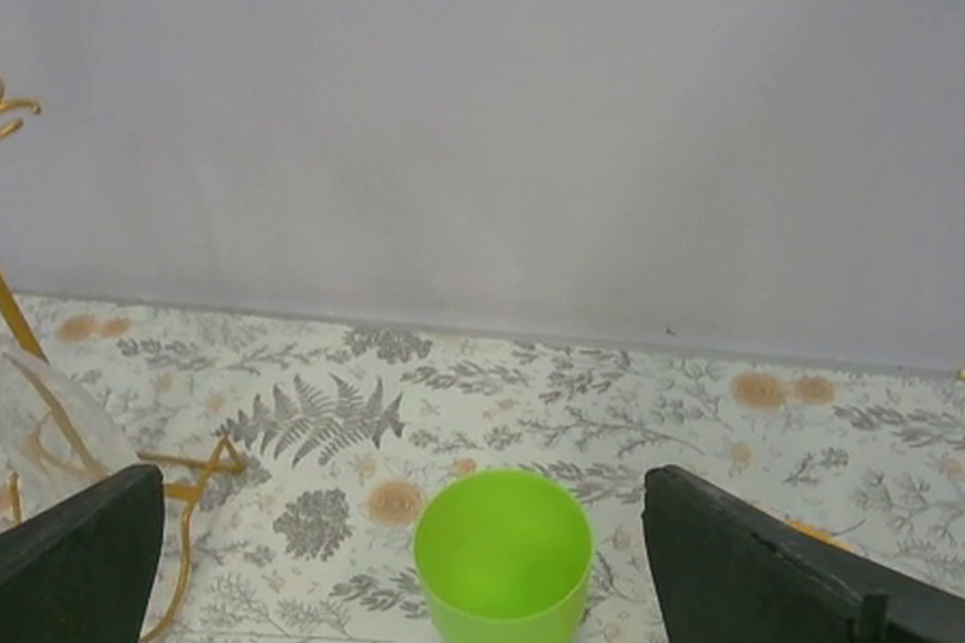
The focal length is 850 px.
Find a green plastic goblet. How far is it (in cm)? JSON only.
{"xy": [506, 538], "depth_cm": 43.5}
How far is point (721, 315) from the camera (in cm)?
67.0
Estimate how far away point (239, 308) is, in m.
0.806
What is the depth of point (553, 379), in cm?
68.1
